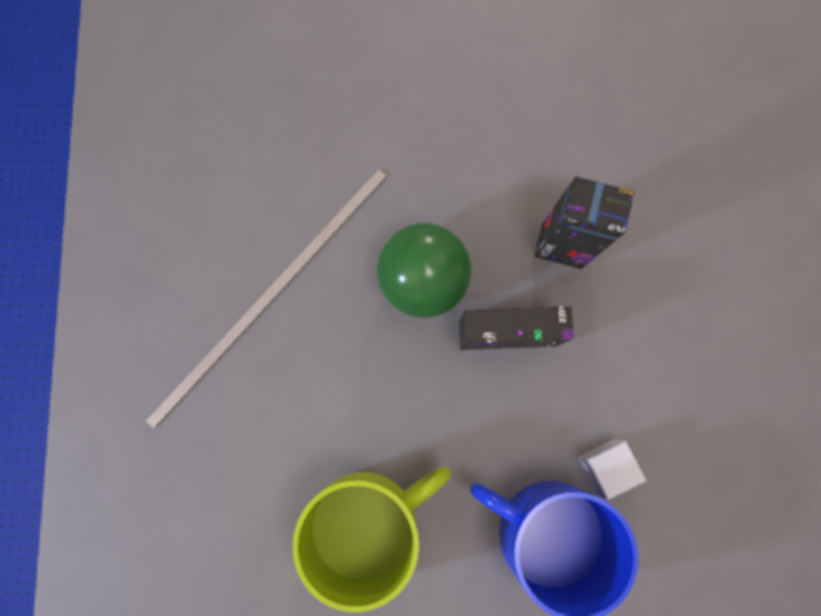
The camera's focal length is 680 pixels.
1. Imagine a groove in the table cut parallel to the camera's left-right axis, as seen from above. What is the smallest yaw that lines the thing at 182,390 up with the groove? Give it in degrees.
Around 49°
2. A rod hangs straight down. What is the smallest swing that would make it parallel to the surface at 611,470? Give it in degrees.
Around 90°
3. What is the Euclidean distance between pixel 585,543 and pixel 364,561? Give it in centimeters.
Around 16.9 cm
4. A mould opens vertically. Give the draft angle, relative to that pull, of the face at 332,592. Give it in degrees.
Around 0°
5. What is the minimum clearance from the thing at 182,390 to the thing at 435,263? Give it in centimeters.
Around 5.1 cm
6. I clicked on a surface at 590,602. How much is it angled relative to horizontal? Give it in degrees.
Around 90°
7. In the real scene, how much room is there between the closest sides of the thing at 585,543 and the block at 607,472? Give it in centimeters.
Around 0.6 cm
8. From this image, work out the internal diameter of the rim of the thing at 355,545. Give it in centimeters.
Around 7.7 cm
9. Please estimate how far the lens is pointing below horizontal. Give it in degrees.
Around 81°
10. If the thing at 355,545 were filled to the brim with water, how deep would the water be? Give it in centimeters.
Around 6.9 cm
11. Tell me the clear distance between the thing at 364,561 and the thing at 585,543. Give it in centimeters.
Around 1.6 cm
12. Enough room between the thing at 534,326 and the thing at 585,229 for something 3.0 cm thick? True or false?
True
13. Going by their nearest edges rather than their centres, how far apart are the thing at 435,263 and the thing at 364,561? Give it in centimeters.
Around 11.0 cm
